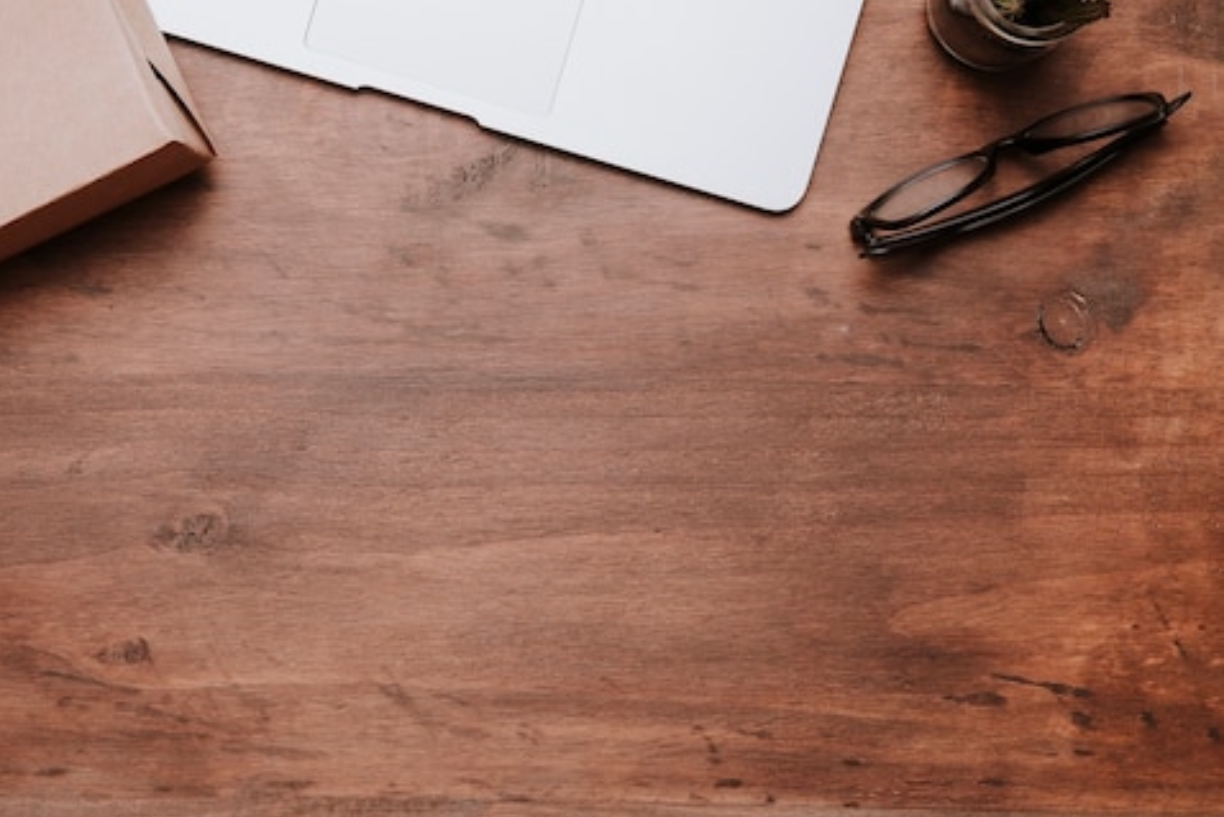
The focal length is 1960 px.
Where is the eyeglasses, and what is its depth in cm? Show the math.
Position in the image: (979, 170)
Endpoints: (853, 239), (1189, 93)
Size in the image = sqrt((1189 - 853)**2 + (239 - 93)**2) = 366 px
Physical size ~ 14.8 cm
Distance = focal length * physical size / size in the image = 1960 * 14.8 / 366 = 79.3 cm
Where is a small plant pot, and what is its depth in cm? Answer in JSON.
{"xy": [982, 16], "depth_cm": 75.3}
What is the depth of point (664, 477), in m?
0.80
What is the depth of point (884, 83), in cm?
79.5
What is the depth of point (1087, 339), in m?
0.80
